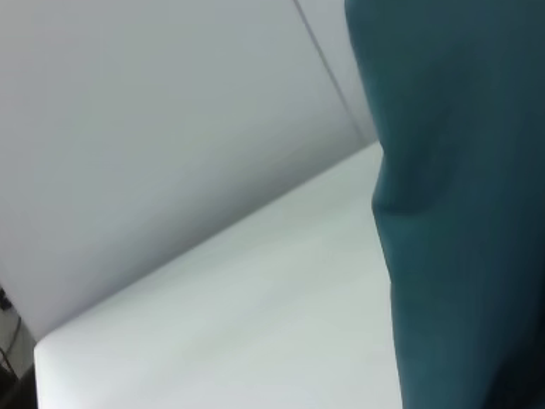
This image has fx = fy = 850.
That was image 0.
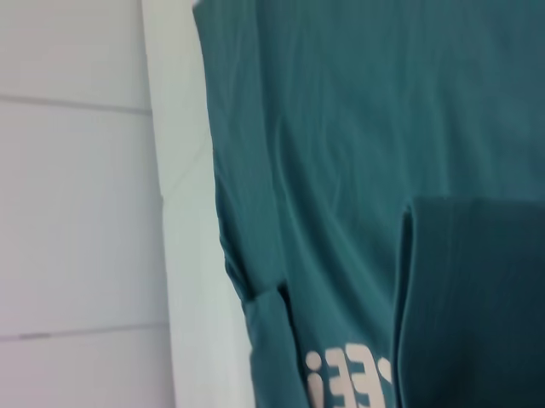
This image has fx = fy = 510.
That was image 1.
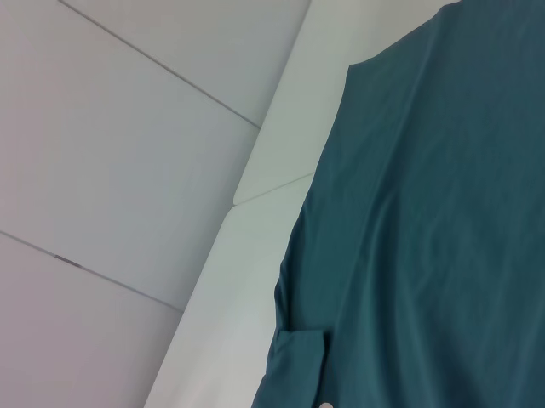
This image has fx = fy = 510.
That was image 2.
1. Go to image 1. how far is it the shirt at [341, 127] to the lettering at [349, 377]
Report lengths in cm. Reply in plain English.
They're about 18.3 cm apart.
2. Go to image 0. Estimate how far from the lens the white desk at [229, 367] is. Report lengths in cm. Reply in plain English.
Somewhere near 54.0 cm.
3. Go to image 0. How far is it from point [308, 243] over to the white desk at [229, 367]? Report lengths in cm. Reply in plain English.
Best guess: 16.9 cm.
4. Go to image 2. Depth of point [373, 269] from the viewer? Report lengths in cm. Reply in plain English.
That's 46.2 cm.
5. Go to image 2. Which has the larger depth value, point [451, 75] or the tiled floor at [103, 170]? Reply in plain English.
It would be the tiled floor at [103, 170].
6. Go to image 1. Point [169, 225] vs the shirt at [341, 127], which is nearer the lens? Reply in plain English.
The shirt at [341, 127], I think.
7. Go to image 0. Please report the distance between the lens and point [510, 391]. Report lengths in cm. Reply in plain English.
36.9 cm or so.
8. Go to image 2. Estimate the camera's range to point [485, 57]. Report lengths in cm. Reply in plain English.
That's 49.1 cm.
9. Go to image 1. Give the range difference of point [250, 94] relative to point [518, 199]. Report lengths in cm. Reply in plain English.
The gap is 28.7 cm.
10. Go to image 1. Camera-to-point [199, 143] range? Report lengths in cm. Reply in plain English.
The depth is 71.2 cm.
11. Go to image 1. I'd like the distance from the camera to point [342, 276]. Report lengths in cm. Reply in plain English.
Depth: 38.1 cm.
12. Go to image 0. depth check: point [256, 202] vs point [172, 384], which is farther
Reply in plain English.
That's point [256, 202].
